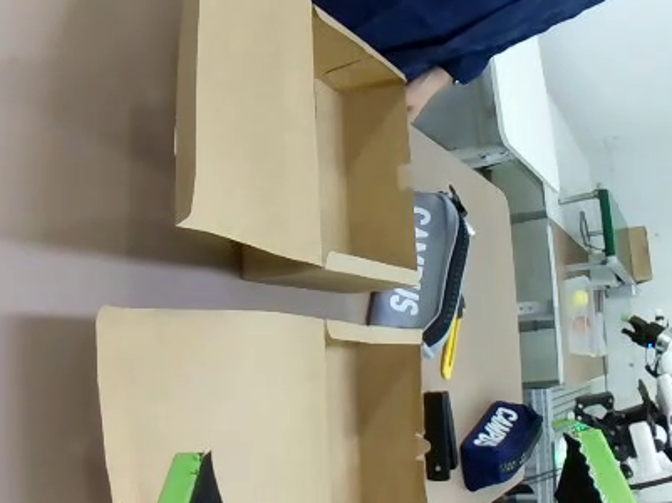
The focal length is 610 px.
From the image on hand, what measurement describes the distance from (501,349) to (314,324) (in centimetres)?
71.2

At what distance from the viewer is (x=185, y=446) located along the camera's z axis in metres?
0.333

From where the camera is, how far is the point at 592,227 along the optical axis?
2.204 meters

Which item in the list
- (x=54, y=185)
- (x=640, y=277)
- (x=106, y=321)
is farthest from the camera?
(x=640, y=277)

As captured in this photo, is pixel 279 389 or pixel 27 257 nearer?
pixel 27 257

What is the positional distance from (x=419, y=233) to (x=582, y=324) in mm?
1741

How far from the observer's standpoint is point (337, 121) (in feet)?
2.290

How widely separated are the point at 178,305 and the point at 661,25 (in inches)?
103.18

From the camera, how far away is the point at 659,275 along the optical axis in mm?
3111

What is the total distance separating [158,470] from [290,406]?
0.414 feet

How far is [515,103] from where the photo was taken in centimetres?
147.9

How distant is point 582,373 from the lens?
2231 mm

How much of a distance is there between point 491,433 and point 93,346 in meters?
0.713

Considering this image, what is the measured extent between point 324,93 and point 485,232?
0.520m

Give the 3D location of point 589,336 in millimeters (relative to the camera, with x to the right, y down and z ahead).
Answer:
(1012, 328, 2272)

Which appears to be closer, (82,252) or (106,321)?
(106,321)

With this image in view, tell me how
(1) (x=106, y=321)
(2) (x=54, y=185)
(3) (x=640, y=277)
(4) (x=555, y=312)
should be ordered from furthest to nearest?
(3) (x=640, y=277), (4) (x=555, y=312), (2) (x=54, y=185), (1) (x=106, y=321)

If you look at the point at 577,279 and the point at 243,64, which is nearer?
the point at 243,64

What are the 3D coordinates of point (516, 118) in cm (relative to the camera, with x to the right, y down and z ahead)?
(45.1, -34.1, 146.3)

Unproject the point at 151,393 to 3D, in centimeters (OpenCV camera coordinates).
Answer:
(-10.4, 7.8, 32.4)

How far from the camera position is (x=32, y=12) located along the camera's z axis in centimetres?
37.0

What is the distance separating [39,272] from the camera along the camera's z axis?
1.179ft

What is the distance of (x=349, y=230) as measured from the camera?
2.238 ft
